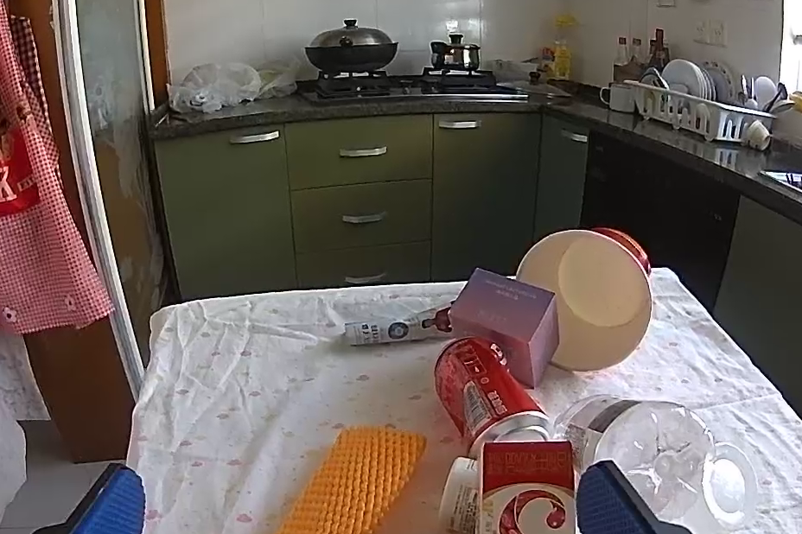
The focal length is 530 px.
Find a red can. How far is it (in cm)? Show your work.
Location: (485, 401)
Endpoints: (451, 416), (516, 381)
Size in pixels = √((516 − 451)² + (416 − 381)²) = 74 px
Physical size ≈ 5.3 cm
Depth = focal length × physical size ÷ size in pixels = 530 × 5.3 ÷ 74 = 38.0 cm
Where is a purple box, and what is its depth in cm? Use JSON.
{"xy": [513, 314], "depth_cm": 41.9}
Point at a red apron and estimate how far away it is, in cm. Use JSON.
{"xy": [19, 257], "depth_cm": 91.3}
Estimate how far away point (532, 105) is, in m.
1.60
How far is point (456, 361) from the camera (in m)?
0.39
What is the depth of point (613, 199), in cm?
135.1
